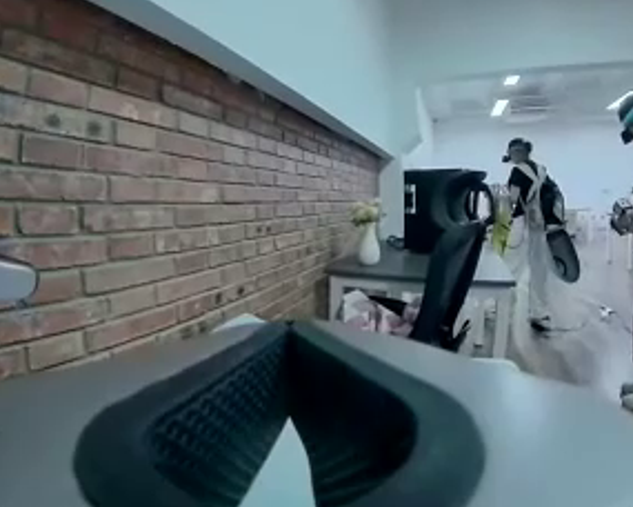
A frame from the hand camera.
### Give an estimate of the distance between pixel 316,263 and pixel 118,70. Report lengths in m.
1.187 m

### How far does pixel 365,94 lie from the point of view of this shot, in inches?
68.8 in

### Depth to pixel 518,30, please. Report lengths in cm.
208.2 cm

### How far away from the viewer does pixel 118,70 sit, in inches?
21.1 in

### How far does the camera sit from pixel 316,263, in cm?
158.1 cm

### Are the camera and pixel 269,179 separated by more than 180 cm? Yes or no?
no

